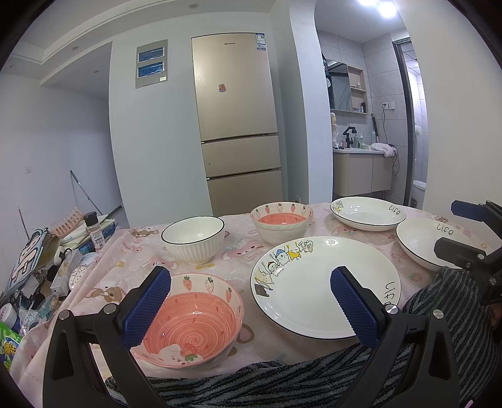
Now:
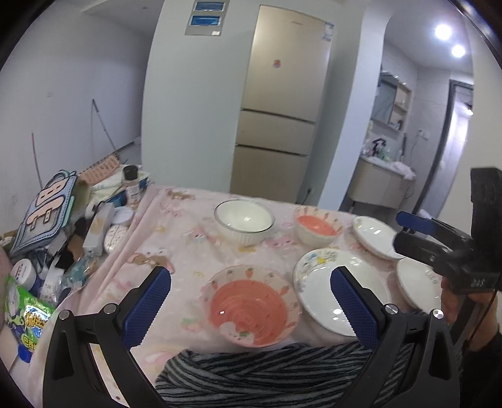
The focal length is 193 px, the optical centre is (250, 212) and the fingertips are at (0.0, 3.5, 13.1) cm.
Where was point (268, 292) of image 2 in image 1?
[216, 303]
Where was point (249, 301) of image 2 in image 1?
[199, 319]
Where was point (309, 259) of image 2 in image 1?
[275, 256]
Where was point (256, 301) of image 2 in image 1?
[207, 317]
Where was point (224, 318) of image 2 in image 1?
[167, 341]
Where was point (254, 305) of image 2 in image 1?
[205, 323]
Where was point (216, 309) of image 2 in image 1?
[156, 333]
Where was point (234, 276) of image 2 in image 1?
[173, 291]
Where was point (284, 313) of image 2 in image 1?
[234, 324]
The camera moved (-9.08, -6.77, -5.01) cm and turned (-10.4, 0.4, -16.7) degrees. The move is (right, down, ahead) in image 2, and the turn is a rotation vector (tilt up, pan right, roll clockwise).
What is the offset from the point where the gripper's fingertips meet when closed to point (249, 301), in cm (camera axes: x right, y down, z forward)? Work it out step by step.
In image 1: (199, 319)
Lens distortion: too large to triangulate
Depth: about 27.0 cm
Right of the camera: about -0.2 cm
Down from the camera: about 13.5 cm
From the fingertips = (right, down, depth) - fingertips = (-0.2, 13.5, 27.0) - (0.0, 3.5, 13.1) = (-0.2, 10.0, 13.9) cm
If I closed now, would that point be between the fingertips? no
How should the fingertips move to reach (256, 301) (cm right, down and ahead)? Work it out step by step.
In image 1: (207, 317)
Lens distortion: too large to triangulate
Depth: about 27.0 cm
Right of the camera: about 0.9 cm
Down from the camera: about 13.5 cm
From the fingertips = (right, down, depth) - fingertips = (0.9, 13.5, 27.0) - (0.0, 3.5, 13.1) = (0.9, 10.0, 13.9) cm
If I closed now, would that point be between the fingertips? no
